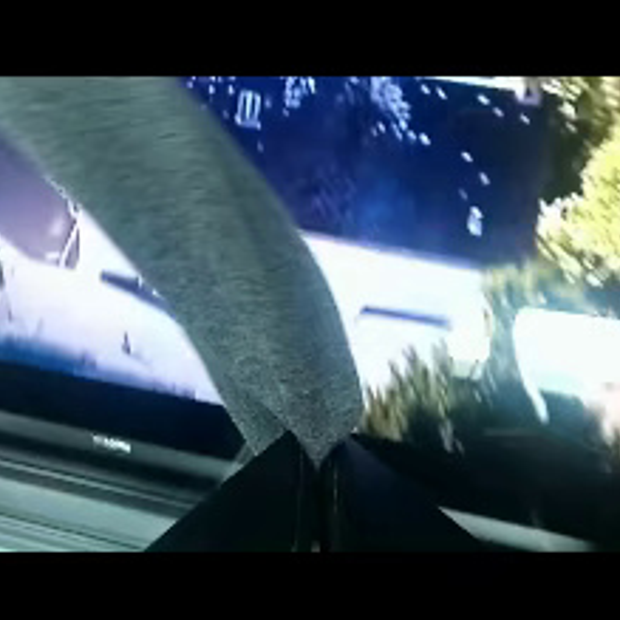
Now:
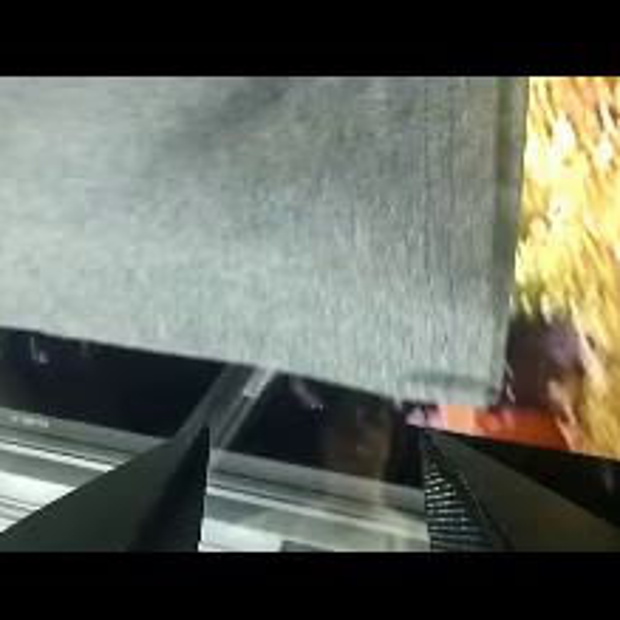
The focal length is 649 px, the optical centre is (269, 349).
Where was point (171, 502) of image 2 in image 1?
on the gripper
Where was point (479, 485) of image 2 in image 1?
on the gripper
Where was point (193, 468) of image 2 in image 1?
on the gripper
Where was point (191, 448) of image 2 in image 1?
on the gripper
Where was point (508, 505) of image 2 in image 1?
on the gripper
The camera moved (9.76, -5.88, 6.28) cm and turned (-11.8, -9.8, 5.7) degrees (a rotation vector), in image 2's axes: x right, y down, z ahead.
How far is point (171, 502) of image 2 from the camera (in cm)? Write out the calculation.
Same point in image 1: it moves with the camera, so can't triangulate
Estimated depth ≈ 13.7 cm
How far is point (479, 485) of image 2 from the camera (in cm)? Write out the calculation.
Same point in image 1: it moves with the camera, so can't triangulate
Estimated depth ≈ 13.2 cm
